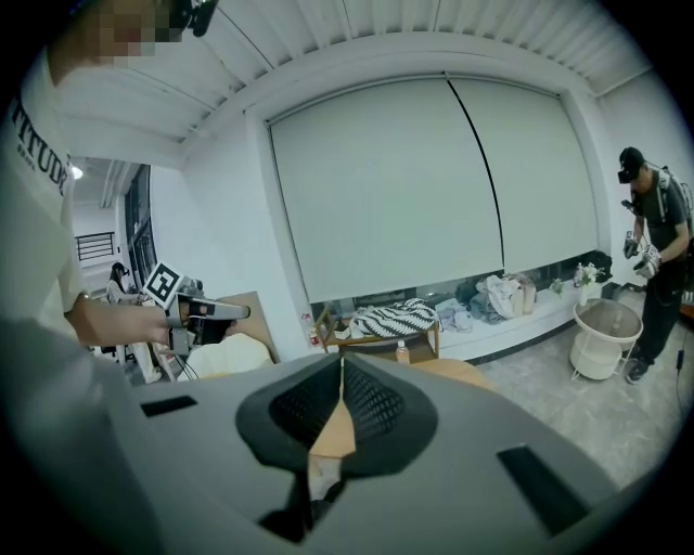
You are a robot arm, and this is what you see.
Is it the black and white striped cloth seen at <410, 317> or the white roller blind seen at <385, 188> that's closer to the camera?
the black and white striped cloth

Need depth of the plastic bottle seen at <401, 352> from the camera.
about 75.4 cm

